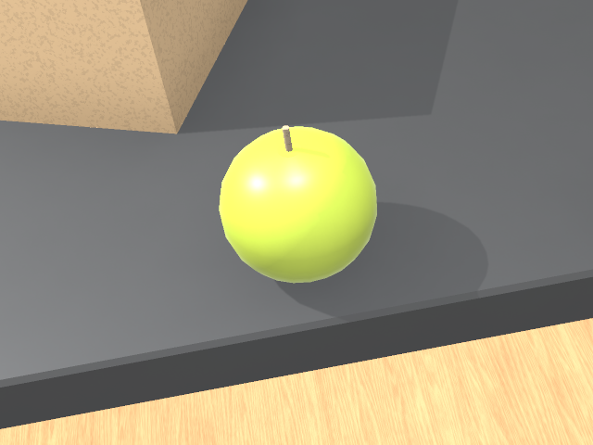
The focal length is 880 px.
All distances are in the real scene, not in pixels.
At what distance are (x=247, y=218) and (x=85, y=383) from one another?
92 millimetres

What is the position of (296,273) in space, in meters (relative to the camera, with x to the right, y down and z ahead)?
(0.000, 0.019, 0.322)

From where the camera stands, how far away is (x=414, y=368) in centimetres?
110.7

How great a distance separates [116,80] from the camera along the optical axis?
0.407 meters

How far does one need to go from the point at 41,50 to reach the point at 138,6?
2.41 inches

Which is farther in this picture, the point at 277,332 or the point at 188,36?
the point at 188,36

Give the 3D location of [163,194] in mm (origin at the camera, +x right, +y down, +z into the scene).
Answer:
(-59, -13, 393)

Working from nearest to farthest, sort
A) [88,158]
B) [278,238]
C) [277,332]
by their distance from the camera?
[278,238] < [277,332] < [88,158]

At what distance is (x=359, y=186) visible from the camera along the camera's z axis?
318mm

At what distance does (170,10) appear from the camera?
1.318 feet

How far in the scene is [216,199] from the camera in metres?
0.386

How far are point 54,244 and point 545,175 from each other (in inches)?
8.32

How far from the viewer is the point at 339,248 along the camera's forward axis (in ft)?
1.041

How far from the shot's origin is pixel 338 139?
329 mm

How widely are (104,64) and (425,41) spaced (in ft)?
0.534

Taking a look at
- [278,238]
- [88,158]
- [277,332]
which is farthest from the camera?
[88,158]

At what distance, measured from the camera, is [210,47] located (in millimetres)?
453

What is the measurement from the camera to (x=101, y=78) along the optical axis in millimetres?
408

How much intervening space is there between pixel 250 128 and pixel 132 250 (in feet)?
0.288

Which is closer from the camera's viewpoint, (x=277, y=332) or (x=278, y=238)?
(x=278, y=238)

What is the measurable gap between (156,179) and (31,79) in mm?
82

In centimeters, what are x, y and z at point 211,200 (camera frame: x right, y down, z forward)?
(-3.7, -1.0, 38.6)
